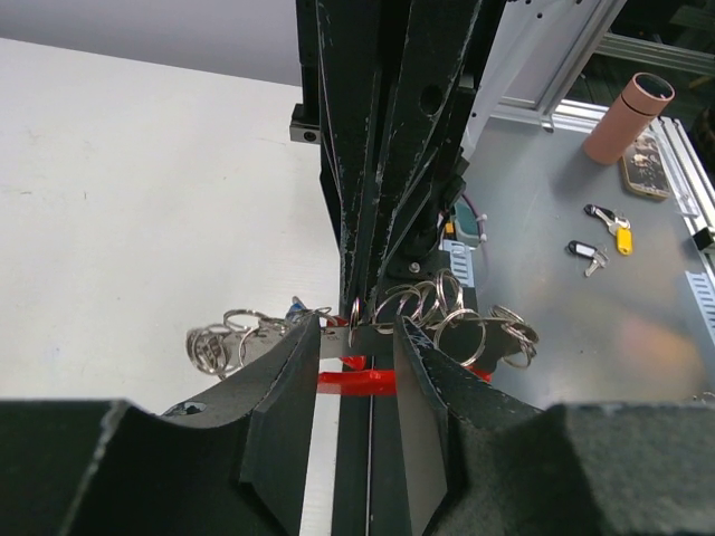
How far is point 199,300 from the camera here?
19.77 inches

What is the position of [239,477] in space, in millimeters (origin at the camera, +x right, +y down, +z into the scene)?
(-17, 29, 62)

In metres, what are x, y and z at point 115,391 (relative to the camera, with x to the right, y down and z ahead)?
(-0.245, 0.117, 0.436)

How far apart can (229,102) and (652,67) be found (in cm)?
250.1

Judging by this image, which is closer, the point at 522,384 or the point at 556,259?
the point at 522,384

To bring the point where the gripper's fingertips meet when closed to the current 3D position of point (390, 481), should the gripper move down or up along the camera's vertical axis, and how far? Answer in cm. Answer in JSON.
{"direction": "down", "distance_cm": 18.9}

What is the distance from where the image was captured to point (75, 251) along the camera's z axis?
0.507m

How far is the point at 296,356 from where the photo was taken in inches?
4.31

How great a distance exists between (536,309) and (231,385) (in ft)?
1.796

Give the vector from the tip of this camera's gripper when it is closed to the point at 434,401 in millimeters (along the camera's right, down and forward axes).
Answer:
(15, 6, -69)

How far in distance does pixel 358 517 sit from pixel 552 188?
1.821 ft

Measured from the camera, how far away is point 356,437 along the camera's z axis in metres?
0.455

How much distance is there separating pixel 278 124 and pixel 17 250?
376mm

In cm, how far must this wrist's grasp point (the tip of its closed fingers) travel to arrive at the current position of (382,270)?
2.9

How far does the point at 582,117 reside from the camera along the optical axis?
793 millimetres

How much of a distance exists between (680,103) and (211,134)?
2616 millimetres

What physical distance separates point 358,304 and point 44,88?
708mm

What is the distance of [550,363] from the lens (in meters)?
0.533

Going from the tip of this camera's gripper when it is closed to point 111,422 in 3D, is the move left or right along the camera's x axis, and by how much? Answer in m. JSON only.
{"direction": "left", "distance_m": 0.019}

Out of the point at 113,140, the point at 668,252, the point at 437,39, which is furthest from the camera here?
the point at 668,252

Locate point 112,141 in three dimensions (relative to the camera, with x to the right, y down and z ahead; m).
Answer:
(-0.342, -0.184, 0.599)

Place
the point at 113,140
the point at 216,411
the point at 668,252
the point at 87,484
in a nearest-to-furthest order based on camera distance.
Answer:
the point at 87,484, the point at 216,411, the point at 113,140, the point at 668,252

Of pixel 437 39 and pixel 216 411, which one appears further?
pixel 437 39

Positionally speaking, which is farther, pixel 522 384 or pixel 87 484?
pixel 522 384

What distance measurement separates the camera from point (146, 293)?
19.52 inches

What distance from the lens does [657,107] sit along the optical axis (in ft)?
2.115

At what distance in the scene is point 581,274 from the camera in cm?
61.2
